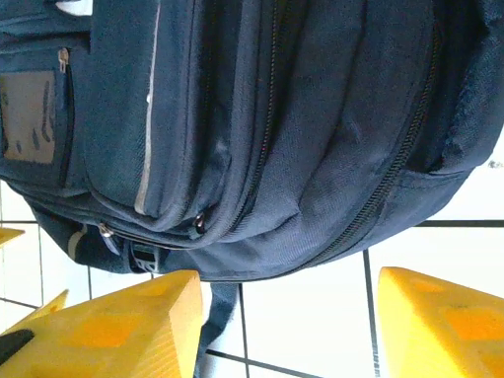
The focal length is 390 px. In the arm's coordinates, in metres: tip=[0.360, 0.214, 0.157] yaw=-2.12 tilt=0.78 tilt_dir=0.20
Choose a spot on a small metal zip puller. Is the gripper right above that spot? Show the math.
Small metal zip puller: at (63, 53)
Where the gripper would land: (433, 223)
Gap right in the image ≈ -0.254 m
Gap up in the image ≈ 0.125 m
Image right, in the arm's axes = (cos(yaw), sin(yaw)) = (cos(-2.12), sin(-2.12)) = (-0.522, -0.853)
Image up, in the arm's axes = (-sin(yaw), cos(yaw)) = (0.853, -0.522)
Move = gap right × image right + gap up × image up = -0.254 × (-0.522, -0.853) + 0.125 × (0.853, -0.522) = (0.239, 0.151) m
Goal = tip + move = (0.360, 0.214) + (0.239, 0.151) = (0.599, 0.365) m
Distance to move = √(0.239² + 0.151²) = 0.283 m
Lined up (within 0.02 m)? 0.283 ≥ 0.02, so no
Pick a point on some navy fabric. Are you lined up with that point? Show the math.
Navy fabric: at (291, 77)
Where the gripper would land: (433, 223)
Gap right in the image ≈ -0.032 m
Gap up in the image ≈ 0.068 m
Image right, in the arm's axes = (cos(yaw), sin(yaw)) = (cos(-2.12), sin(-2.12)) = (-0.522, -0.853)
Image up, in the arm's axes = (-sin(yaw), cos(yaw)) = (0.853, -0.522)
Move = gap right × image right + gap up × image up = -0.032 × (-0.522, -0.853) + 0.068 × (0.853, -0.522) = (0.075, -0.008) m
Goal = tip + move = (0.360, 0.214) + (0.075, -0.008) = (0.435, 0.206) m
Distance to move = √(0.075² + (-0.008)²) = 0.075 m
Lined up (within 0.02 m)? 0.075 ≥ 0.02, so no
